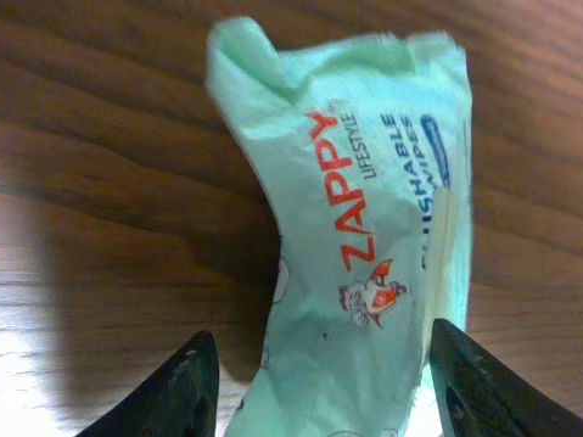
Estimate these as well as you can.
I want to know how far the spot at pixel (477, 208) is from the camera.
13.5 cm
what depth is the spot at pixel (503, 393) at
6.0 cm
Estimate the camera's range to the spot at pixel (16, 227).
8.9 cm
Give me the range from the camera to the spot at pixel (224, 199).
10.4 cm
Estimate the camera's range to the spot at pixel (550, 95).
14.3 cm
